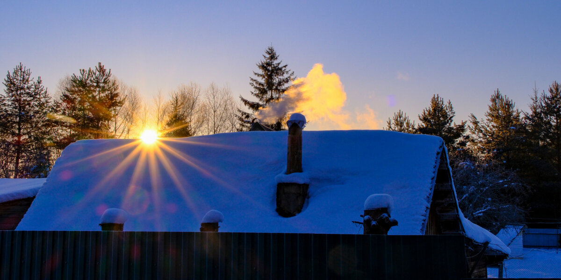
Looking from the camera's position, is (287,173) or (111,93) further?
(111,93)

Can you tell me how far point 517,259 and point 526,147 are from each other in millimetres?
12727

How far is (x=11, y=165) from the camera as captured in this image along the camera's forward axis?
38.4 m

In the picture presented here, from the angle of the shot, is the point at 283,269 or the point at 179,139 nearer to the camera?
the point at 283,269

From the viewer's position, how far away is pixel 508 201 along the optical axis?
3209cm

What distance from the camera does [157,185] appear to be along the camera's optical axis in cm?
1393

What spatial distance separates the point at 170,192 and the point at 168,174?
40.3 inches

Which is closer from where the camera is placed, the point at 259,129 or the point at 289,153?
the point at 289,153

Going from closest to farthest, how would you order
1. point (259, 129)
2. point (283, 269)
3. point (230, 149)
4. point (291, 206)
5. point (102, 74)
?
point (283, 269)
point (291, 206)
point (230, 149)
point (259, 129)
point (102, 74)

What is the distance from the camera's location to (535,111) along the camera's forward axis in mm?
42844

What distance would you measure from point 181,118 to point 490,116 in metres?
26.8

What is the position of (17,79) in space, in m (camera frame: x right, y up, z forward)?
(-21.62, 4.99, 40.28)

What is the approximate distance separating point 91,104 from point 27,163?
6395 millimetres

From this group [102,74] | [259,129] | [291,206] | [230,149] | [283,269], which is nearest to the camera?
[283,269]

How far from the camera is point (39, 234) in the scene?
804cm

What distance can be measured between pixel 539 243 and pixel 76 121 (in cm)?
3534

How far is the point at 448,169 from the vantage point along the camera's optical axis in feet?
44.5

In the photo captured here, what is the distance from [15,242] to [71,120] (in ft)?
105

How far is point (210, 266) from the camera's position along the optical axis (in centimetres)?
739

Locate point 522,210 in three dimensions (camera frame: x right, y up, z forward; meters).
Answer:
(13.84, -4.05, 27.98)

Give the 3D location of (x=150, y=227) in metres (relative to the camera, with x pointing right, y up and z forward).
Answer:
(-3.21, -2.17, 12.12)

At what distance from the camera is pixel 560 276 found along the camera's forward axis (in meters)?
23.3

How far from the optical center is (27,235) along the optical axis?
812 centimetres
